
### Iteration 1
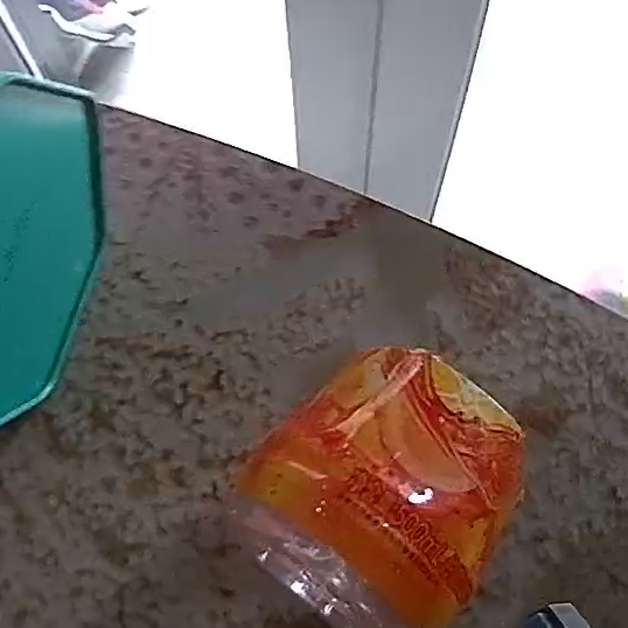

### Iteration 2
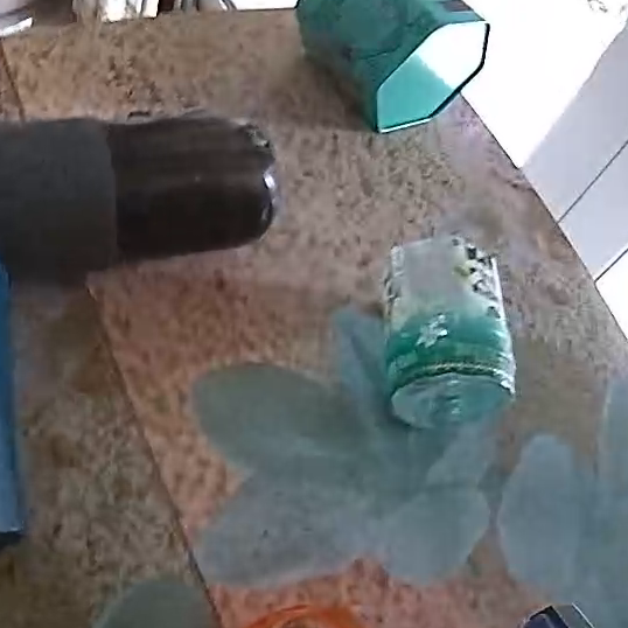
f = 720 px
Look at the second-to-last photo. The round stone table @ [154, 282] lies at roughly 24 cm from the camera.
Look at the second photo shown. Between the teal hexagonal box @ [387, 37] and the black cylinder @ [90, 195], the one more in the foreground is the black cylinder.
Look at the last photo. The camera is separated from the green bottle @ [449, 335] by 31 cm.
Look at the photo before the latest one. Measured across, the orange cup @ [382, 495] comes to 6 cm.
